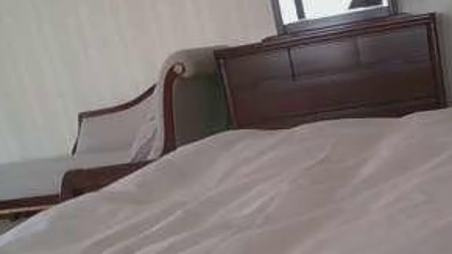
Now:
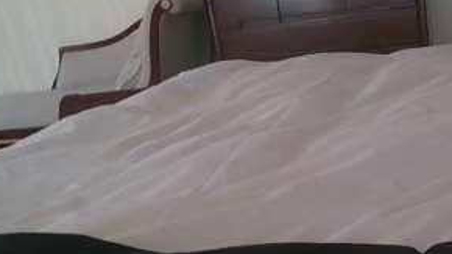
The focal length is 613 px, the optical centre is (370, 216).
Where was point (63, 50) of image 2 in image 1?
[82, 116]
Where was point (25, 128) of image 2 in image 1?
[45, 196]
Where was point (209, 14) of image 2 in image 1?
[223, 76]
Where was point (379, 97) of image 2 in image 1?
[379, 179]
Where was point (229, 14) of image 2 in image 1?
[243, 75]
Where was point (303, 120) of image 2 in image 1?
[291, 213]
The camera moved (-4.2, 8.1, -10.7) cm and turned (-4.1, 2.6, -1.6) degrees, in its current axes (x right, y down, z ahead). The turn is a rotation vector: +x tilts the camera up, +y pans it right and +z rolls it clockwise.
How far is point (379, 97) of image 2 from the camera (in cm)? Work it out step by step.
In image 1: (379, 179)
Lens distortion: small
Without the rotation = (379, 179) rotated by (4.1, -2.6, 1.6) degrees = (353, 135)
Parallax in y = 135 - 97 = 38 px
Pixels from centre = 135 - 216 = -81 px
Depth = (focal length * move down - pixels from centre * move ahead) / parallax = (613 * 8.1 - (-81) * (-10.7)) / 38 = (4965.3 - 866.7) / 38 = 4098.6 / 38 = 107.9 cm
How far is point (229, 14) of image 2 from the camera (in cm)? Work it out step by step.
In image 1: (243, 75)
Lens distortion: small
Without the rotation = (243, 75) rotated by (4.1, -2.6, 1.6) degrees = (216, 22)
Parallax in x = 216 - 229 = -13 px
Pixels from centre = 216 - 370 = -154 px
Depth = (focal length * move right - pixels from centre * move ahead) / parallax = (613 * (-4.2) - (-154) * (-10.7)) / (-13) = (-2574.6 - 1647.8) / (-13) = -4222.4 / (-13) = 324.8 cm
